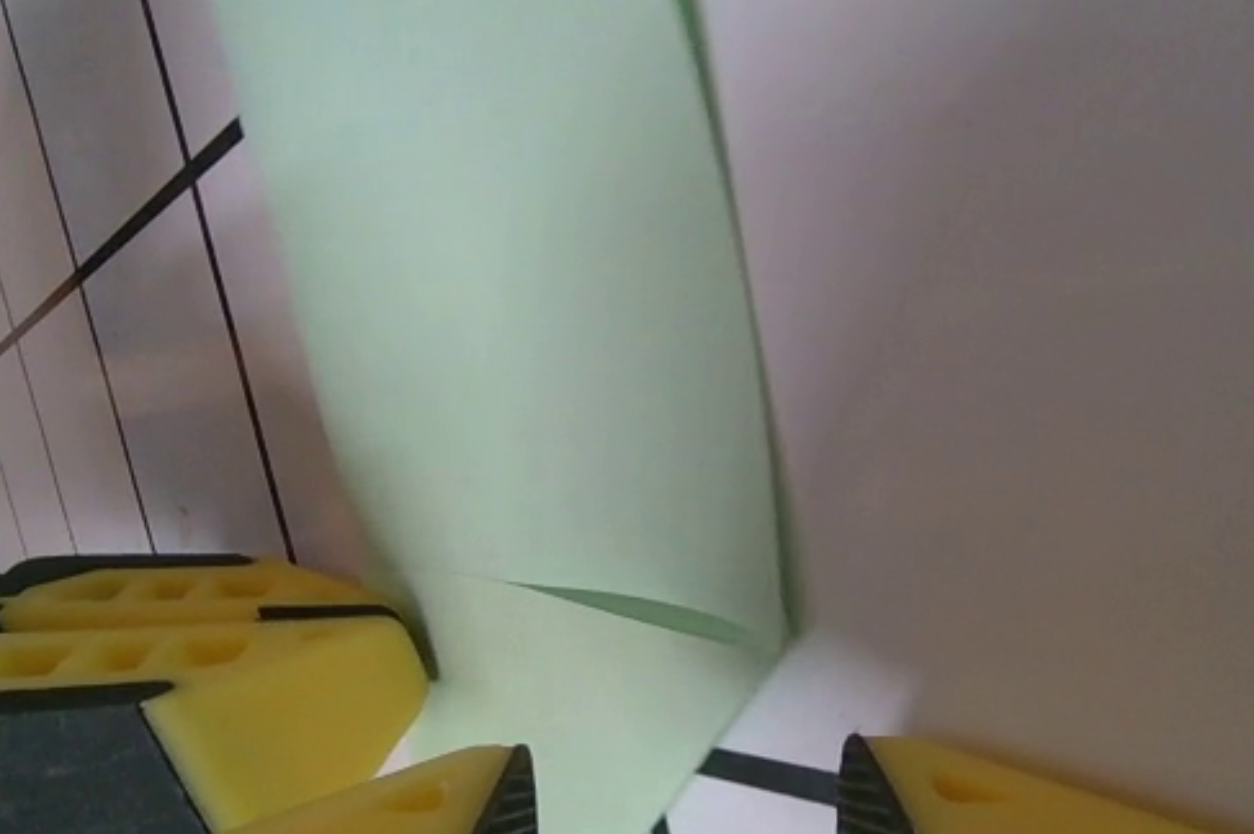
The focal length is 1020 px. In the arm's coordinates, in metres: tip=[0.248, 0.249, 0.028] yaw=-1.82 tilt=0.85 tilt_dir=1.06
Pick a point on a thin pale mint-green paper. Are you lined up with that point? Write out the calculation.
Thin pale mint-green paper: at (457, 32)
Spot straight below the gripper: (810, 722)
Error right in the image ≈ -0.053 m
Error up in the image ≈ 0.071 m
Image right, in the arm's axes = (cos(yaw), sin(yaw)) = (cos(-1.82), sin(-1.82)) = (-0.247, -0.969)
Image up, in the arm's axes = (-sin(yaw), cos(yaw)) = (0.969, -0.247)
Move = error right × image right + error up × image up = -0.053 × (-0.247, -0.969) + 0.071 × (0.969, -0.247) = (0.082, 0.034) m
Target = tip + move = (0.248, 0.249) + (0.082, 0.034) = (0.330, 0.283) m
Length of the move = √(0.082² + 0.034²) = 0.089 m
Lined up (within 0.02 m)? 0.089 ≥ 0.02, so no
